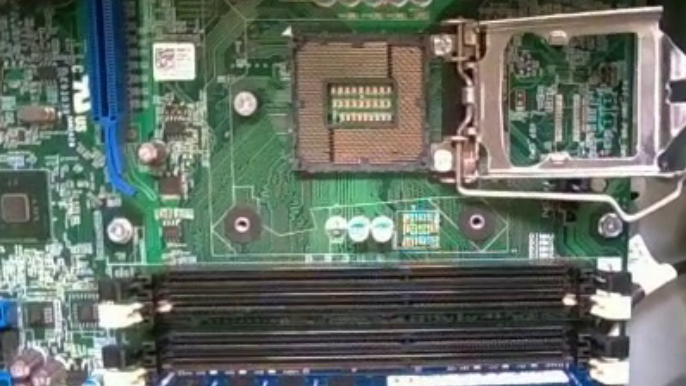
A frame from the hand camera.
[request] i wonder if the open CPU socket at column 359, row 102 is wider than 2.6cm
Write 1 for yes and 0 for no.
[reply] 1
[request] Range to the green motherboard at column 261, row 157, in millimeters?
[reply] 216mm
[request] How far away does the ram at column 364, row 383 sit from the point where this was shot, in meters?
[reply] 0.202m
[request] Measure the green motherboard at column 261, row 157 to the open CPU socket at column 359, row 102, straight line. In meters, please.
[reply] 0.036m
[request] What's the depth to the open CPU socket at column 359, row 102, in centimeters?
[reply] 21.4cm
